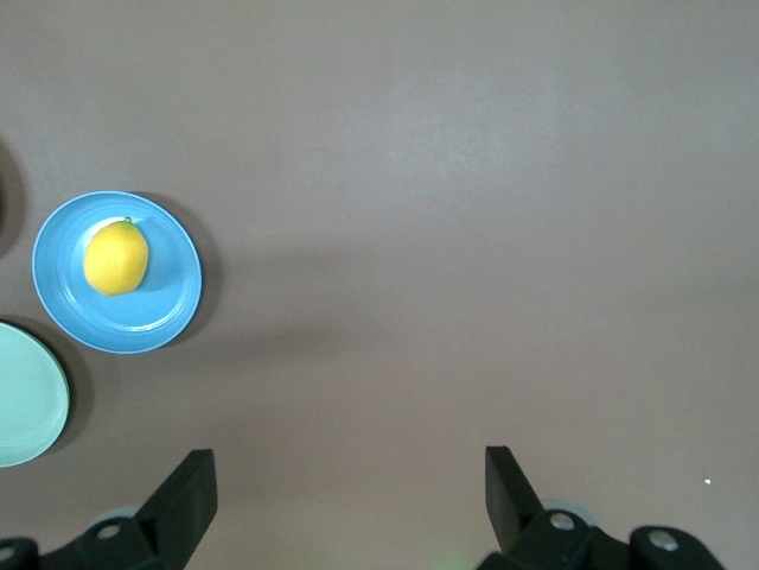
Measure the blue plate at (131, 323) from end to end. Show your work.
Physical size ~ 20.0 cm
Edges: (33, 272), (201, 272)
Size in the image = 201 - 33 = 168 px
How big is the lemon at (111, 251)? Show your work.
Physical size ~ 7.7 cm
Edges: (100, 229), (131, 291)
Size in the image = sqrt((131 - 100)**2 + (291 - 229)**2) = 69 px
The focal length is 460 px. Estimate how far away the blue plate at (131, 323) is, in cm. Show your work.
Depth = focal length * physical size / size in the image = 460 * 20.0 / 168 = 54.8 cm
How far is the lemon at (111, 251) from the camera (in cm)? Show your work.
Depth = focal length * physical size / size in the image = 460 * 7.7 / 69 = 51.3 cm
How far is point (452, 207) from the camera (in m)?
0.582
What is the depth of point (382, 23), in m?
0.538
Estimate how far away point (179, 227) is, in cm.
56.2
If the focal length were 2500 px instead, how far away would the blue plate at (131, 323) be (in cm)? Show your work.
Depth = focal length * physical size / size in the image = 2500 * 20.0 / 168 = 297.6 cm
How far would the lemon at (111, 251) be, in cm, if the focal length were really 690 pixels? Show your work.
Depth = focal length * physical size / size in the image = 690 * 7.7 / 69 = 77.0 cm
